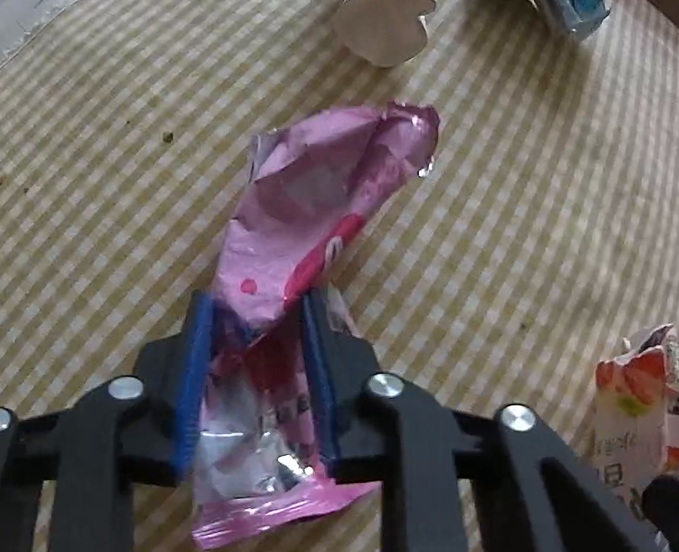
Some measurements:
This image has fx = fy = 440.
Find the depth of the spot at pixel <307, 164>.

Around 0.122 m

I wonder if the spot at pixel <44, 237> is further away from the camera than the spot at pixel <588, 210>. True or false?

False

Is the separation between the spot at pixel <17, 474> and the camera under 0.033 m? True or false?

False

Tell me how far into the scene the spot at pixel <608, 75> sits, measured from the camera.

Around 0.208 m

